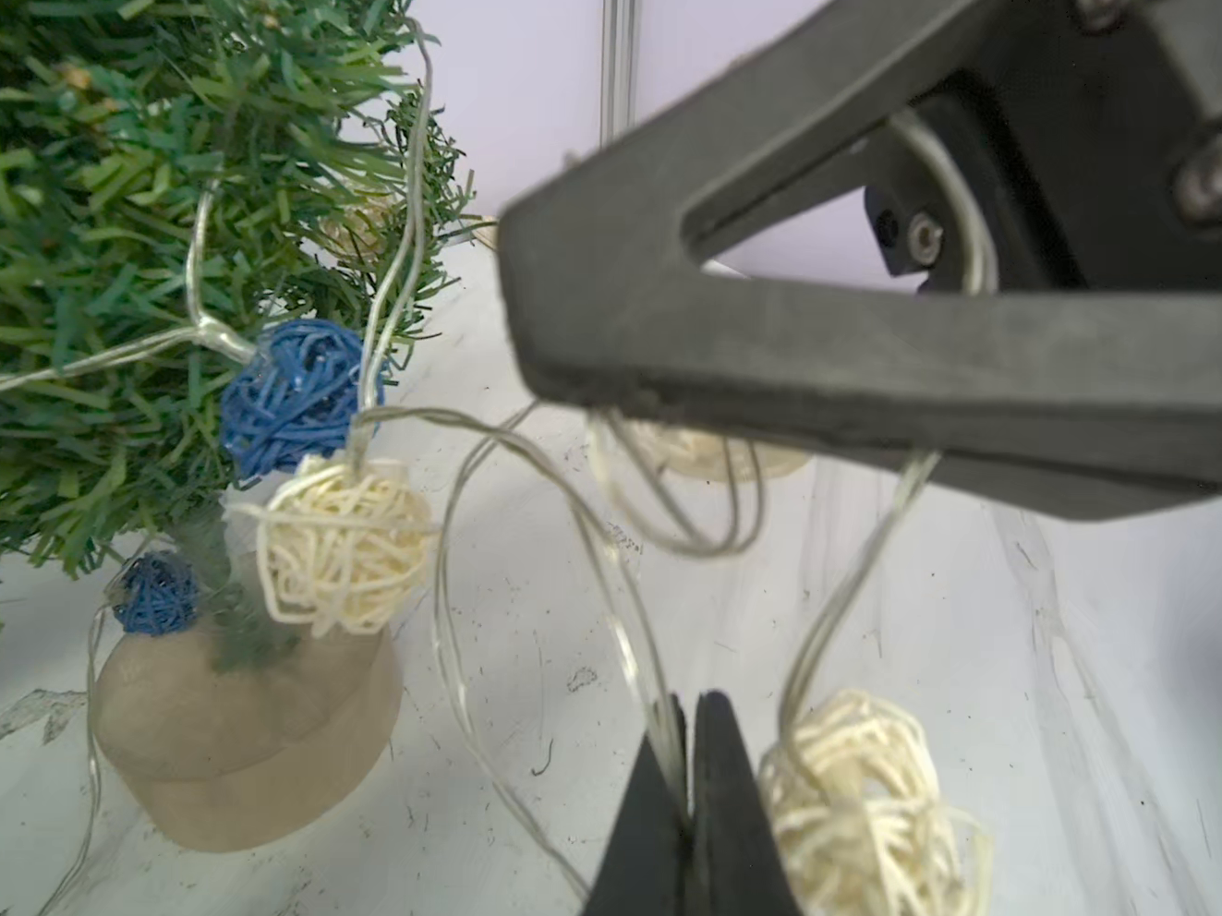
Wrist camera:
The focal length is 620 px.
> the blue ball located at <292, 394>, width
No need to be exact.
It measures about 25 mm.
